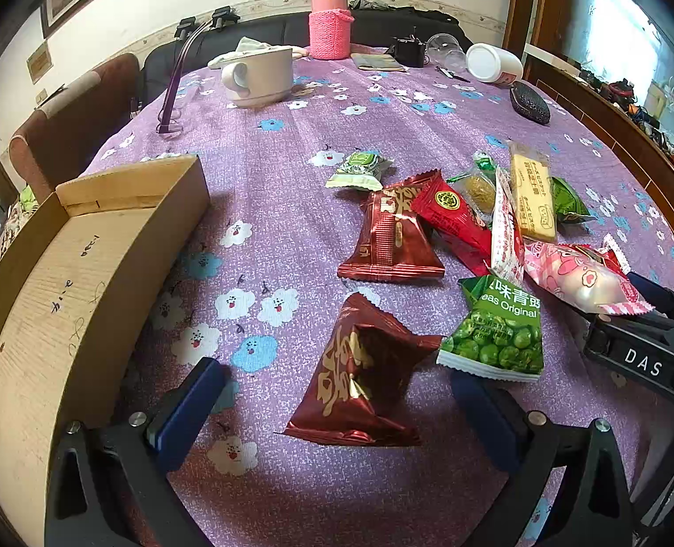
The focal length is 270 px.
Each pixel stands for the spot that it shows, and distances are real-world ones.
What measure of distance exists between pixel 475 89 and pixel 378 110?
250 millimetres

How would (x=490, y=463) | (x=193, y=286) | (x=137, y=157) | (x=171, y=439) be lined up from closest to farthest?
(x=171, y=439)
(x=490, y=463)
(x=193, y=286)
(x=137, y=157)

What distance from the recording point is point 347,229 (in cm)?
15.6

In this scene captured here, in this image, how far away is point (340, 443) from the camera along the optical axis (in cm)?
8.0

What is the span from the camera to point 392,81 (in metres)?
0.309

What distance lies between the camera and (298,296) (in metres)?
0.133

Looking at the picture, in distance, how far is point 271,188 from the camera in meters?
0.178

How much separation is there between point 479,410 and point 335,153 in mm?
197

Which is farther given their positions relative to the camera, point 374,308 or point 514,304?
point 374,308

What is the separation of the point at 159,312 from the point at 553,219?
26.4cm

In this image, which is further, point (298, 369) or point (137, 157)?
point (137, 157)

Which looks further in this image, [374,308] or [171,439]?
[374,308]

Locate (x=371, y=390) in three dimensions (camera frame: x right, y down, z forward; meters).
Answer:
(0.011, 0.039, 0.083)

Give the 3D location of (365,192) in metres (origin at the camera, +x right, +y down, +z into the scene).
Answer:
(0.019, -0.054, 0.173)

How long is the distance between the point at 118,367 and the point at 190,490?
6.4cm

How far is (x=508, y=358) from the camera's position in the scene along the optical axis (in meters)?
0.085

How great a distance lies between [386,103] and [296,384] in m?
0.291

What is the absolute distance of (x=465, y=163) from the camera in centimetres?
19.4

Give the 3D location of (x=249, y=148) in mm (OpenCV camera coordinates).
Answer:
(-75, -108, 207)

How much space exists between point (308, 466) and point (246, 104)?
33.0cm

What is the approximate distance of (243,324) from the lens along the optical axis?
0.124m

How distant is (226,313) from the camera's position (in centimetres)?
12.7

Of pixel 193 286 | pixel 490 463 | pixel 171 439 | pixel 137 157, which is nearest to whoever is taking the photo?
pixel 171 439
